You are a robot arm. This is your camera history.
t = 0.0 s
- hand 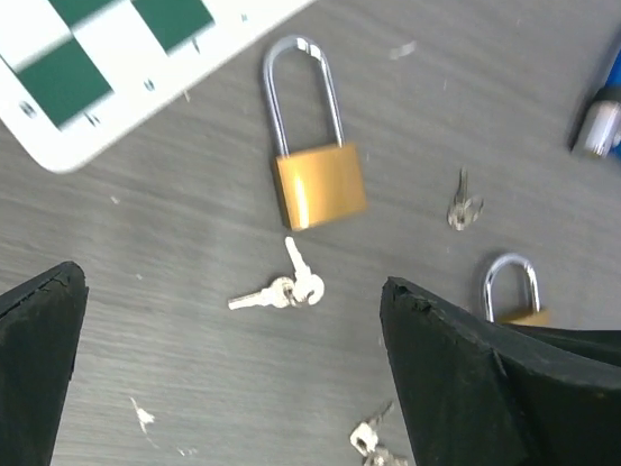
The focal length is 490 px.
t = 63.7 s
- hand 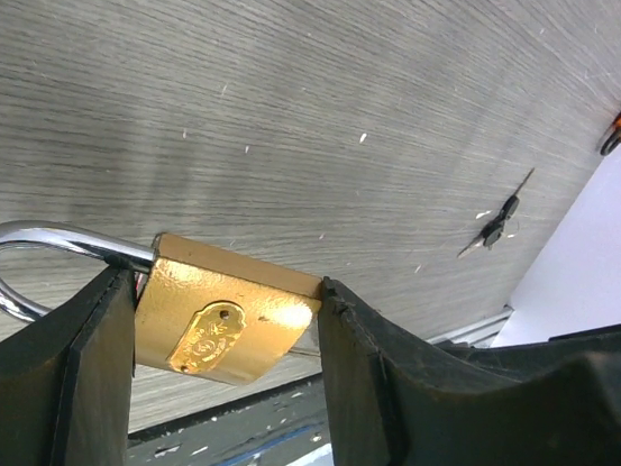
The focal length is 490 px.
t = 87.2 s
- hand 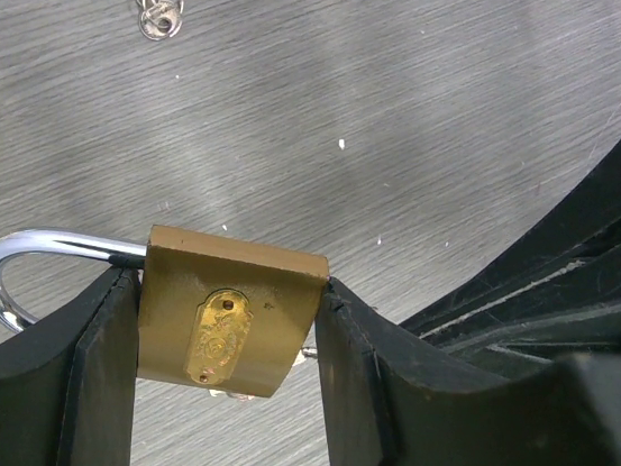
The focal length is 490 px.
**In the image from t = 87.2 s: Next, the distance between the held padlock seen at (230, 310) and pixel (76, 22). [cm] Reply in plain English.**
~15.9 cm

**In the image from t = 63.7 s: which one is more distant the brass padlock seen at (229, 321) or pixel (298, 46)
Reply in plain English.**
It would be pixel (298, 46).

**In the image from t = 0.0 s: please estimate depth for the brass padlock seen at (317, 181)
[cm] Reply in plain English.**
Close to 30.1 cm.

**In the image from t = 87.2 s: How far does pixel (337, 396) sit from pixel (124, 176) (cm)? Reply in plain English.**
Around 15.7 cm.

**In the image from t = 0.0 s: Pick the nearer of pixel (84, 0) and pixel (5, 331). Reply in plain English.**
That's pixel (5, 331).

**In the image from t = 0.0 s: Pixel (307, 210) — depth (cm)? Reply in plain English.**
29.9 cm or so.

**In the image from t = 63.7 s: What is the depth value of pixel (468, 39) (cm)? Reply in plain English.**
Close to 29.0 cm.

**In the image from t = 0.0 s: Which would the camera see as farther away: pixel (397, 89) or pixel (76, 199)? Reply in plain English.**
My answer is pixel (397, 89).

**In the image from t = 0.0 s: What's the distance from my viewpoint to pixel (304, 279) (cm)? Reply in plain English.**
Roughly 31.8 cm from the viewpoint.

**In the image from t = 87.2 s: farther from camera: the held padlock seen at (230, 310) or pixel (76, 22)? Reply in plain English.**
My answer is pixel (76, 22).

